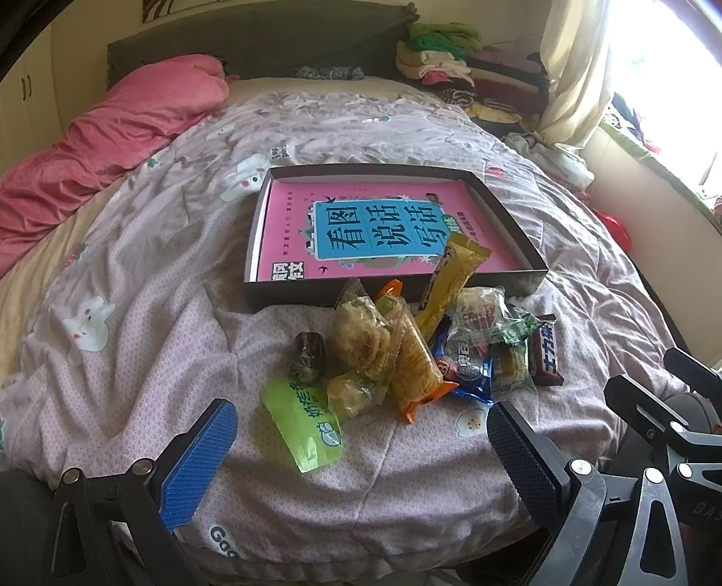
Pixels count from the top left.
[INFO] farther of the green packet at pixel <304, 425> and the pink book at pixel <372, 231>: The pink book.
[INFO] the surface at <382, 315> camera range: 21.2 cm.
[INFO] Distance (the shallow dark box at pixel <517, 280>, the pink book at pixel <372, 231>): 16.5 cm.
